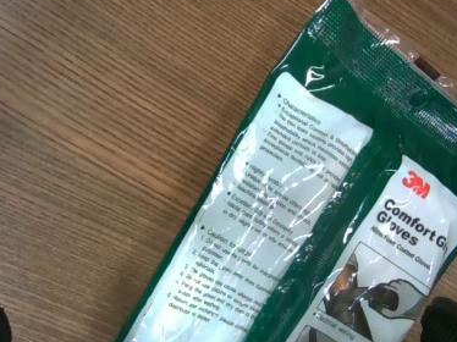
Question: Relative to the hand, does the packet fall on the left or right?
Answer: right

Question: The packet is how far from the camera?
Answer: 19 cm

